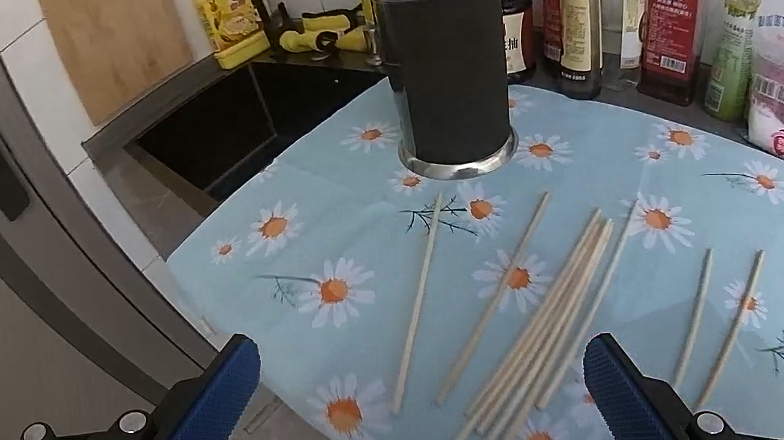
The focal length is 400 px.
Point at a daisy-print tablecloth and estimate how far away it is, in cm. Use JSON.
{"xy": [316, 218], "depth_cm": 35.5}
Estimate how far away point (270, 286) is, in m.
0.307
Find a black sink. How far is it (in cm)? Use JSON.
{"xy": [211, 125], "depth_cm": 73.1}
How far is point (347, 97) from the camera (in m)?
0.639
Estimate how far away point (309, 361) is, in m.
0.254
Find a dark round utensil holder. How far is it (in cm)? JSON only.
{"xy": [444, 80], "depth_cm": 30.7}
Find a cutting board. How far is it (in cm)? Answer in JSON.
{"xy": [106, 8], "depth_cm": 49.7}
